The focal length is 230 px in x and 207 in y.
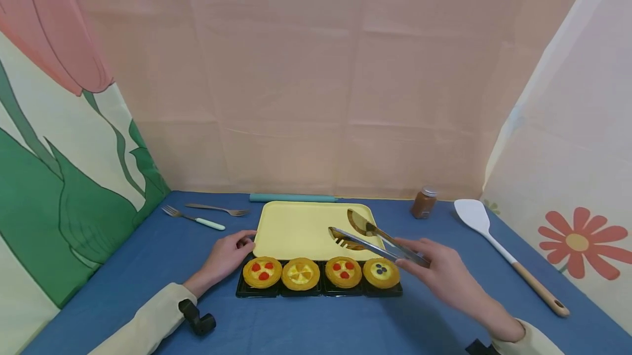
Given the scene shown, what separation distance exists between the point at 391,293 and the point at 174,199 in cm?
64.2

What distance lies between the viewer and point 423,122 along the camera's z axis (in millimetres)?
598

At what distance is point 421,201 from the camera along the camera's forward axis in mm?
671

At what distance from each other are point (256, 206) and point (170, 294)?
333 millimetres

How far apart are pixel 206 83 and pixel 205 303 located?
50.4 cm

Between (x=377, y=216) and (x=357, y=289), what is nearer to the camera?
(x=357, y=289)

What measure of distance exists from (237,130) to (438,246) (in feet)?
1.74

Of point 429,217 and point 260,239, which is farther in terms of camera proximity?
point 429,217

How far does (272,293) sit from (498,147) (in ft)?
2.63

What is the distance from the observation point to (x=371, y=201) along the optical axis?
77.5cm

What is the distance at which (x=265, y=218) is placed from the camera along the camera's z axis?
2.037 feet

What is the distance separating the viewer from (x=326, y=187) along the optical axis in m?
0.75

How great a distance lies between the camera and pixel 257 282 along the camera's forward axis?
1.411 feet

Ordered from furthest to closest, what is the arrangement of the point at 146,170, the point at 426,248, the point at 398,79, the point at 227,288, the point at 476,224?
the point at 476,224 → the point at 146,170 → the point at 398,79 → the point at 227,288 → the point at 426,248

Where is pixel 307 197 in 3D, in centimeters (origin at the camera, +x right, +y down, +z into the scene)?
(-3.9, 6.9, 72.5)

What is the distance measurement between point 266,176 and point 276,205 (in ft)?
0.36

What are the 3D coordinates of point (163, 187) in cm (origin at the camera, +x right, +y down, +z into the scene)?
(-44.9, 3.3, 67.1)

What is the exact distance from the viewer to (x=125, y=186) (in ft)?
1.74

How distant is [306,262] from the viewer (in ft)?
1.57

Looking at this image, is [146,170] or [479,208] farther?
[479,208]

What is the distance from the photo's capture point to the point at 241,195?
73.1 cm

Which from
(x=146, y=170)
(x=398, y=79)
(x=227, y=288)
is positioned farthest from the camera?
(x=146, y=170)

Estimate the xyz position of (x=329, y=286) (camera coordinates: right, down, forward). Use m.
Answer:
(0.019, 0.240, 0.462)
